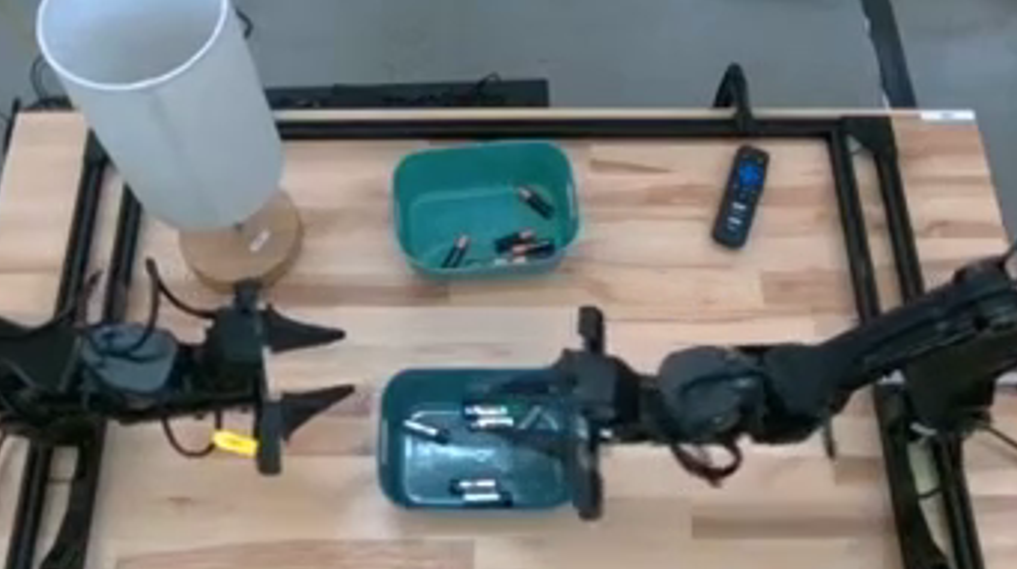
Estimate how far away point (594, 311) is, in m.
0.85
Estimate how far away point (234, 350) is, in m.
0.80
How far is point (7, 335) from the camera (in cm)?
80.0
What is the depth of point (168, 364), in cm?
76.7
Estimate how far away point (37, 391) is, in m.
0.81
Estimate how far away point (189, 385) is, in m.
0.84
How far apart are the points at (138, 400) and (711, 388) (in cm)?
46.3
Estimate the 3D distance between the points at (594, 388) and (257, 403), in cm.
31.0
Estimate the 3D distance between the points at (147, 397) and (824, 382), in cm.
55.0
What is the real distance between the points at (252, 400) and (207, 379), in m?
0.05
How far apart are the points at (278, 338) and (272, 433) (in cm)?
11.4
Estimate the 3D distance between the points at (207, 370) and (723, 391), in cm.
44.3
